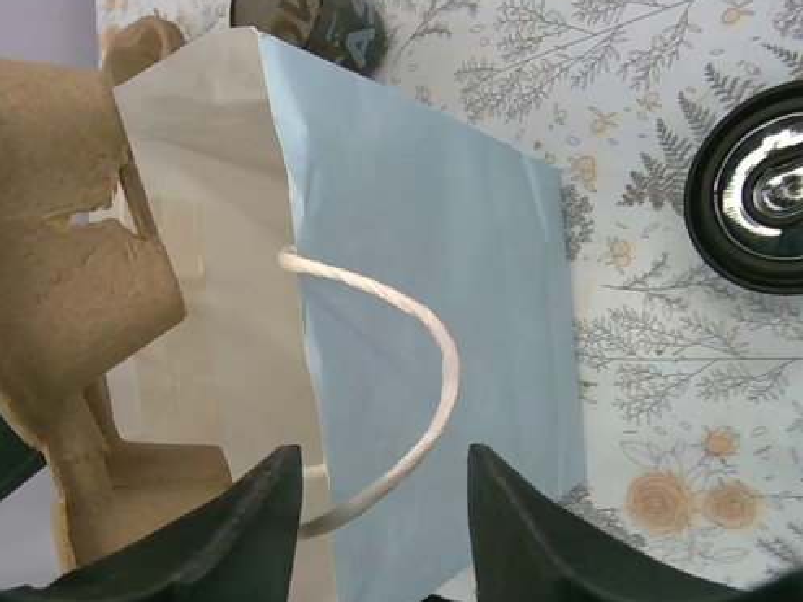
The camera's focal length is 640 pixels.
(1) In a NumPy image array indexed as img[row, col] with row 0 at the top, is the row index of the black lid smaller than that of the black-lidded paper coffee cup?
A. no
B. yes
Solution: A
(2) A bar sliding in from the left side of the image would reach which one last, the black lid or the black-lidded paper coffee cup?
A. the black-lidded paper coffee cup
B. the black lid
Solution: B
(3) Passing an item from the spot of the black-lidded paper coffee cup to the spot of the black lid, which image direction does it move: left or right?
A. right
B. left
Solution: A
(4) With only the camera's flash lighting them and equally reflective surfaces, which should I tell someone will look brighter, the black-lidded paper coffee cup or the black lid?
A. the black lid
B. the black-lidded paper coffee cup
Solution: A
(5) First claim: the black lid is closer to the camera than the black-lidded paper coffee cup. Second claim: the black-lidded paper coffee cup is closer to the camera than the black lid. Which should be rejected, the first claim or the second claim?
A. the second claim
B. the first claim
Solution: A
